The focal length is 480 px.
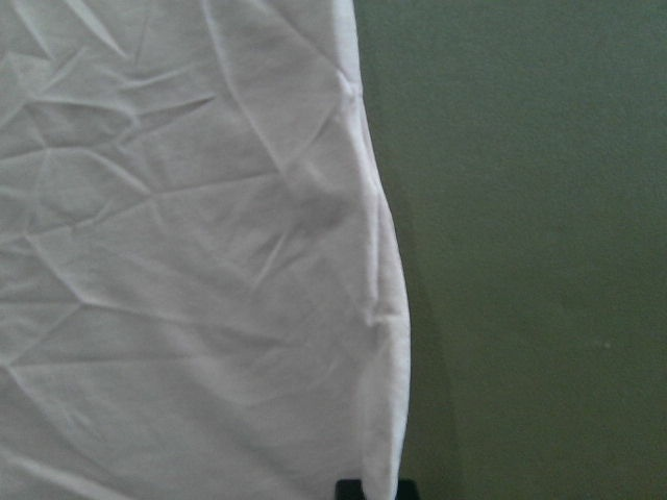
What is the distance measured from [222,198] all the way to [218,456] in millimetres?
78

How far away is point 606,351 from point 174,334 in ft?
0.418

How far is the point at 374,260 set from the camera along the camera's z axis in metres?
0.142

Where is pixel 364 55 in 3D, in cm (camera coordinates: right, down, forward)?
(0.9, -5.8, 14.6)

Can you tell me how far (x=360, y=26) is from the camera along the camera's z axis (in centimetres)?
14.6

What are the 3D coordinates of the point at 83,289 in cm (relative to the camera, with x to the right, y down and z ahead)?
(-7.6, 1.2, 14.7)

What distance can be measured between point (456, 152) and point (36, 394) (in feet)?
0.482

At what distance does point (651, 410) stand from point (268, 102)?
145 mm

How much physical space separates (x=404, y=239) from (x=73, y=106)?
4.29 inches

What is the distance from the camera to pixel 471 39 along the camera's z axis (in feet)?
0.471

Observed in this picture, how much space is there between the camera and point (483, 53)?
14.3cm

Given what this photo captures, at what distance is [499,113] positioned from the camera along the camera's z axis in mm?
143

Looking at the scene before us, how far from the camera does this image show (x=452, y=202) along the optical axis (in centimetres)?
14.3

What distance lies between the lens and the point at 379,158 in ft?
0.473

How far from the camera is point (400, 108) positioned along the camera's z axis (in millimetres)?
144

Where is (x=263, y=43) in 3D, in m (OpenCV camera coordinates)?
(-0.022, -0.062, 0.146)

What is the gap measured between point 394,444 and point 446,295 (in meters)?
0.046

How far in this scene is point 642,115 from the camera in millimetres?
141
